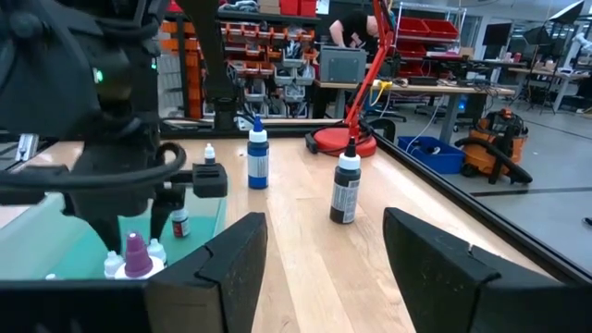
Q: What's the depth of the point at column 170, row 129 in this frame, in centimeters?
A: 66.9 cm
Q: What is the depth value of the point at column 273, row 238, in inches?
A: 14.4 in
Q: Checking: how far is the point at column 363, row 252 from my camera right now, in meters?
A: 0.352 m
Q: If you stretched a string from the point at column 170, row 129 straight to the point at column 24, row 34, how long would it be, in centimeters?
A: 53.8 cm
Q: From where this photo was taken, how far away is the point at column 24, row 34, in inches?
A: 6.0 in
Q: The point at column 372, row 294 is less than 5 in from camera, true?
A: no
